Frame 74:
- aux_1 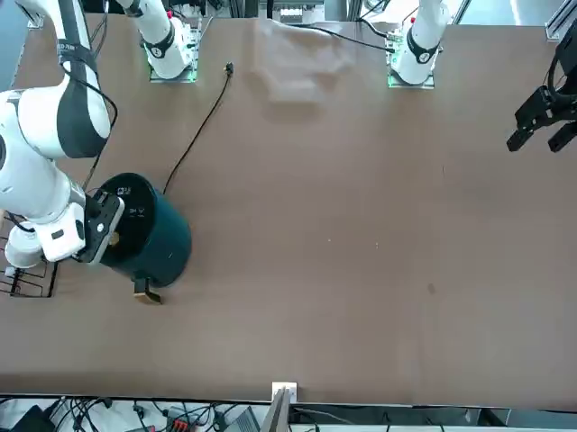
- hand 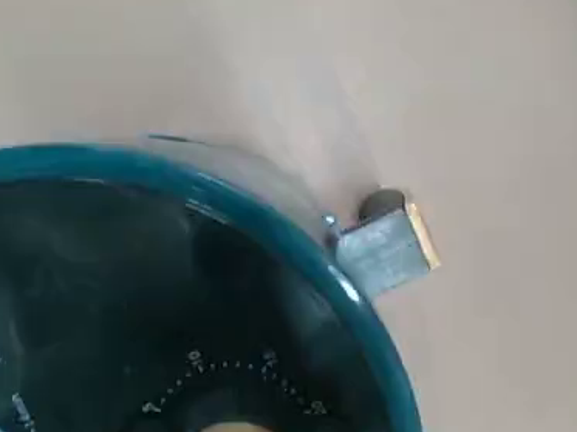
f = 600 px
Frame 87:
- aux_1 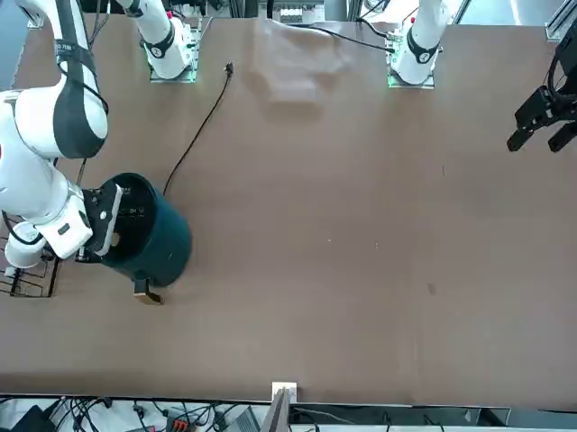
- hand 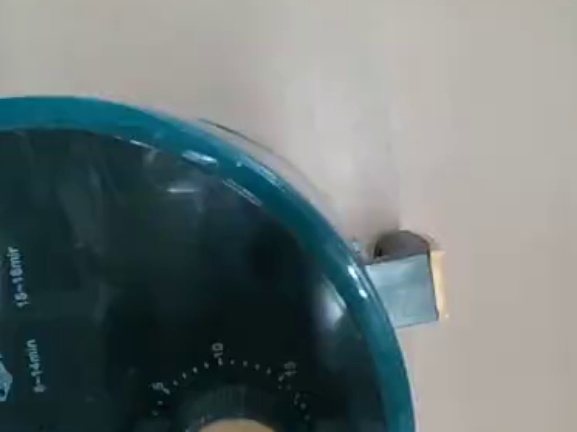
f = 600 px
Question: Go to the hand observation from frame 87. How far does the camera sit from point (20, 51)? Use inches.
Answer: ~16.4 in

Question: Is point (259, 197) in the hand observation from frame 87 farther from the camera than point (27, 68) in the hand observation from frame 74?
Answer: No

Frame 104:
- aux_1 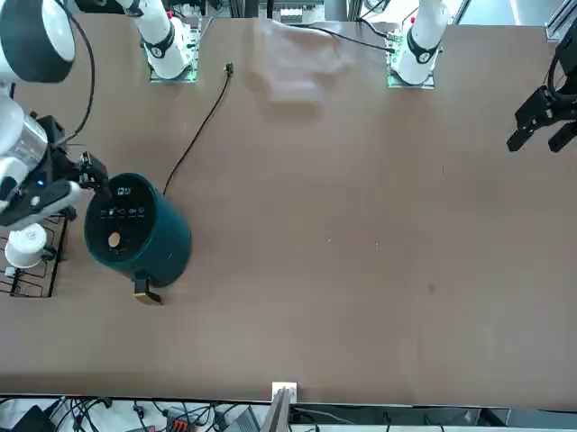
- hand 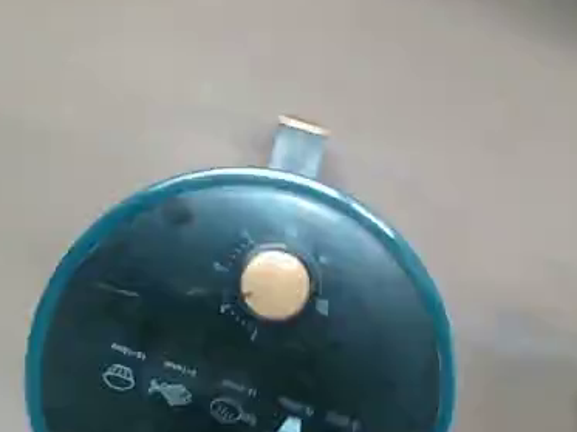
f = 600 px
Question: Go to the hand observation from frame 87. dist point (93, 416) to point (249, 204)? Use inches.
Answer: ~3.0 in

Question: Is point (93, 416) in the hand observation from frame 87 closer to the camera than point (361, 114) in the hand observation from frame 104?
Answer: Yes

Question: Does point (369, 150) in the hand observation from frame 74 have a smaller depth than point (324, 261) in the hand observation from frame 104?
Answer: No

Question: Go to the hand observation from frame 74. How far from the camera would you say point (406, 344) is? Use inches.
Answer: ~17.2 in

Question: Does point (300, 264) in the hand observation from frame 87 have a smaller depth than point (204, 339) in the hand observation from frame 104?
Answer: Yes

